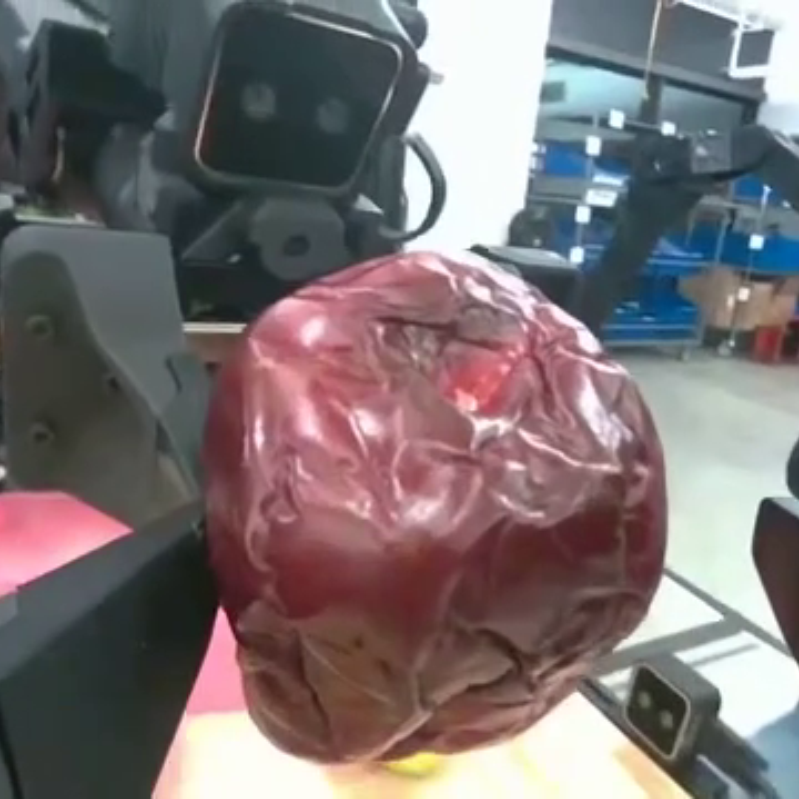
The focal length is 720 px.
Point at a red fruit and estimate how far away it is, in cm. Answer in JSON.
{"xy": [431, 451], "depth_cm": 8.4}
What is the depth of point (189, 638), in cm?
9.2
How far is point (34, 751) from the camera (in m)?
0.063
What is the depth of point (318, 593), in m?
0.080
